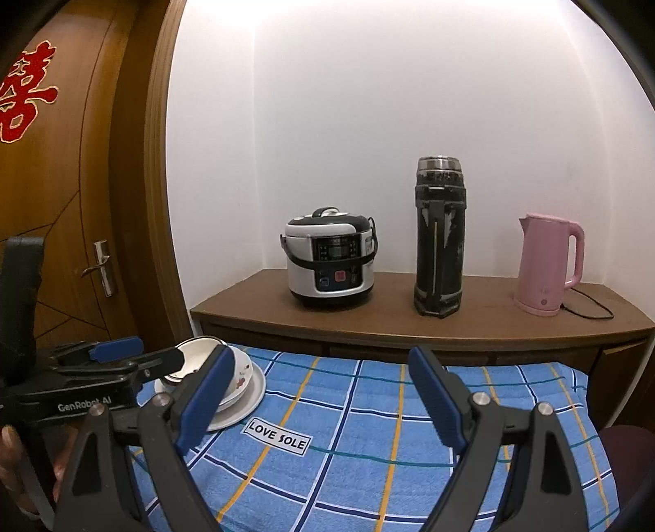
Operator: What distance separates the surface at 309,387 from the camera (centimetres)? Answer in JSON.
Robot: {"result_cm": 37.1}
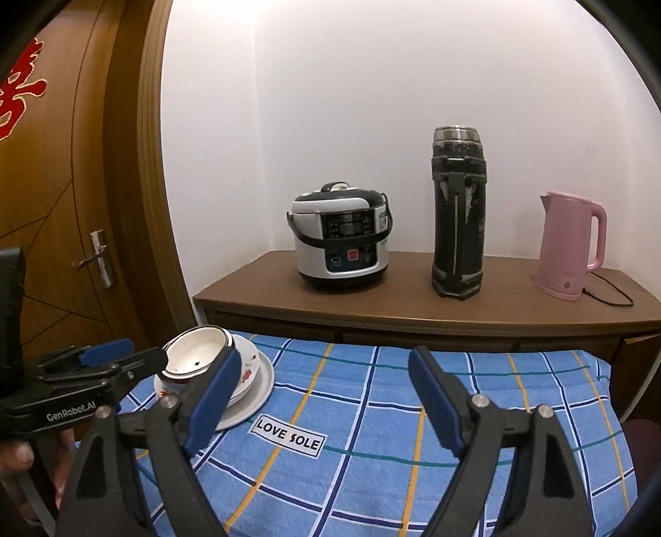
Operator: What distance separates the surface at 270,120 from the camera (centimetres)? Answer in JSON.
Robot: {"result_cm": 72.3}
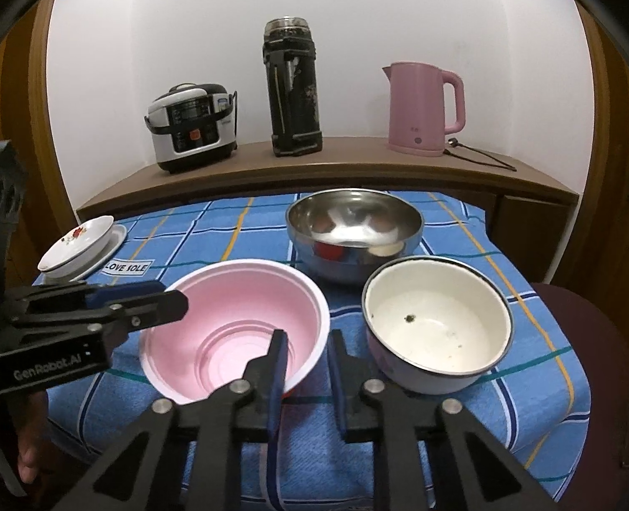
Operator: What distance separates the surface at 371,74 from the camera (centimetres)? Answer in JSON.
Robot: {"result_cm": 65.5}
